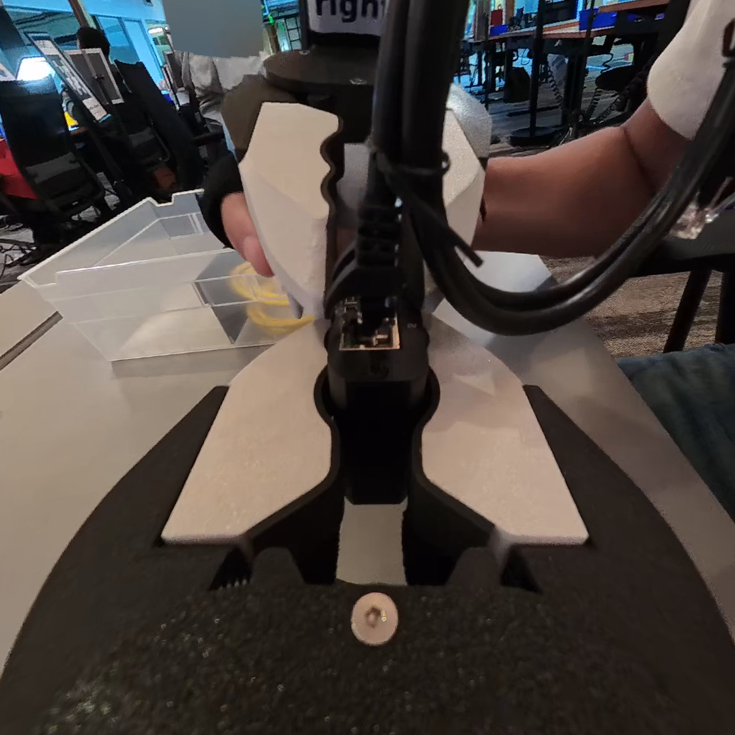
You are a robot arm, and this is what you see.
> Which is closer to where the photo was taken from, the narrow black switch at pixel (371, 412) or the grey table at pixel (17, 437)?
the narrow black switch
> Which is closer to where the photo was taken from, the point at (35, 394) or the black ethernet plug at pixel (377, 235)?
the black ethernet plug at pixel (377, 235)
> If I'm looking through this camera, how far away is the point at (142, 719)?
4 cm
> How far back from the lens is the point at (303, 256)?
9 cm
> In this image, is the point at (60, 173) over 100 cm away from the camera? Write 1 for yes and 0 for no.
1
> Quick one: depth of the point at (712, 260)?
35 cm
